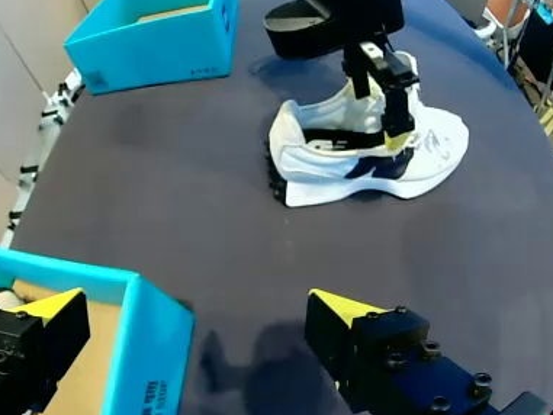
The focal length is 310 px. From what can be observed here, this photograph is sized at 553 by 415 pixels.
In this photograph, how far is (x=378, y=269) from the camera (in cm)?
33.6

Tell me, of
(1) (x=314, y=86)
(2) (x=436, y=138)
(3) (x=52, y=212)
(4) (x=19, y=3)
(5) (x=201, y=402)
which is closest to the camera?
(5) (x=201, y=402)

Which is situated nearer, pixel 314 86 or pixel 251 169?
pixel 251 169

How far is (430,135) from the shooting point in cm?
35.4

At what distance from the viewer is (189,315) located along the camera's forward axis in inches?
11.96

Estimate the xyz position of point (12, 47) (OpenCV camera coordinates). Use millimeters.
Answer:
(-1552, -978, 1151)

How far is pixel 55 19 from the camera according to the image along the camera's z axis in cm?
147.6

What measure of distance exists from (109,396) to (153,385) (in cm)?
6.3

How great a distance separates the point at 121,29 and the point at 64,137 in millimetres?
237

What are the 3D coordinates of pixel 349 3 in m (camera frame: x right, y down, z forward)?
(0.062, -0.142, 0.184)

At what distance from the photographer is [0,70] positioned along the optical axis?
1071 mm

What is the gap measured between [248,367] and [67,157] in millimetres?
453

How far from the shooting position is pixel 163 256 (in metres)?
0.35

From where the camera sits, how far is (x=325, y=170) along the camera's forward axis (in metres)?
0.33

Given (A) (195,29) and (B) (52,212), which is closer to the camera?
(B) (52,212)

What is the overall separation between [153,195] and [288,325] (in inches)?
9.75

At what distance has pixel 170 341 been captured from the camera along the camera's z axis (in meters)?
0.25

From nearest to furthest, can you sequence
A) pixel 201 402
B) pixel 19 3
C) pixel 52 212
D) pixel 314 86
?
pixel 201 402, pixel 52 212, pixel 314 86, pixel 19 3

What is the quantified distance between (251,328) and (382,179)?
22.6cm

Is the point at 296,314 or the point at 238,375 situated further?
the point at 296,314

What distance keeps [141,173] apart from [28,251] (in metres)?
0.23

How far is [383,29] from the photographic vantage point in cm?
20.5

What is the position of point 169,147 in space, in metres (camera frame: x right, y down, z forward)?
(-0.162, -0.091, 0.439)
